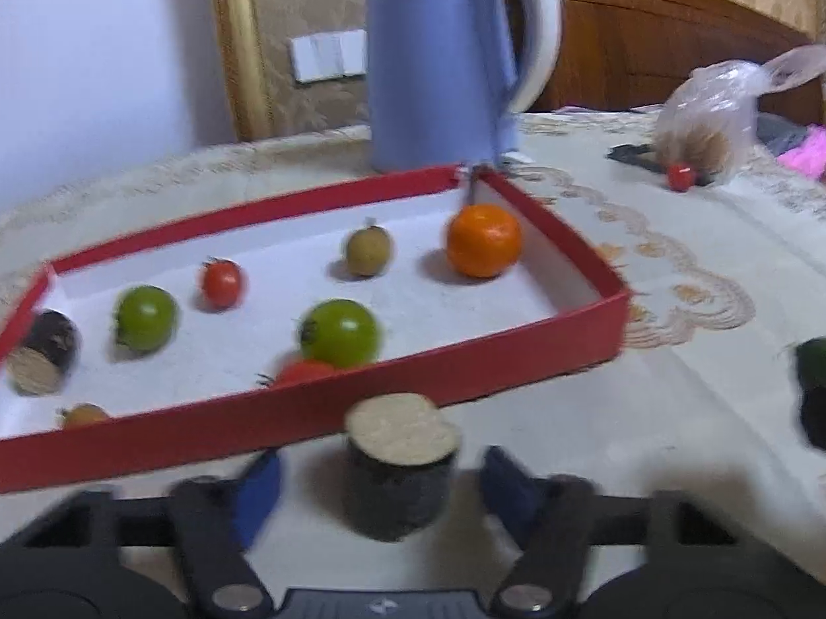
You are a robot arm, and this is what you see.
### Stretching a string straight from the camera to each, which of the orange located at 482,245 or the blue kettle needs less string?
The orange

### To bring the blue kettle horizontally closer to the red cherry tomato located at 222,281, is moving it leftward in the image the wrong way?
No

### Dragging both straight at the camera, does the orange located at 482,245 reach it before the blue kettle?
Yes

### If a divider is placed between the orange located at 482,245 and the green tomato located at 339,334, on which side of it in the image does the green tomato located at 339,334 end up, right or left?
Left

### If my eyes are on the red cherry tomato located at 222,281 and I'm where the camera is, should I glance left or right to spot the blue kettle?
Right

